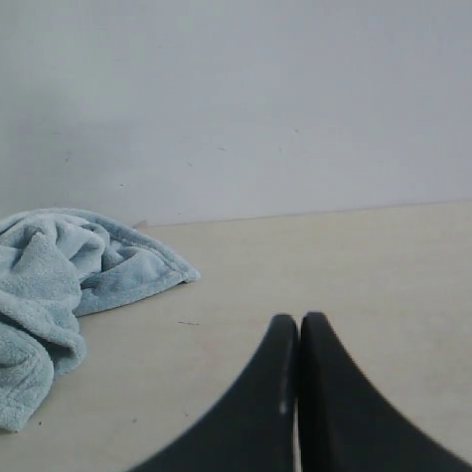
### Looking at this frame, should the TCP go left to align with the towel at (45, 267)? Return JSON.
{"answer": true}

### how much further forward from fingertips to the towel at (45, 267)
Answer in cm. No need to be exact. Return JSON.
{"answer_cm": 28}

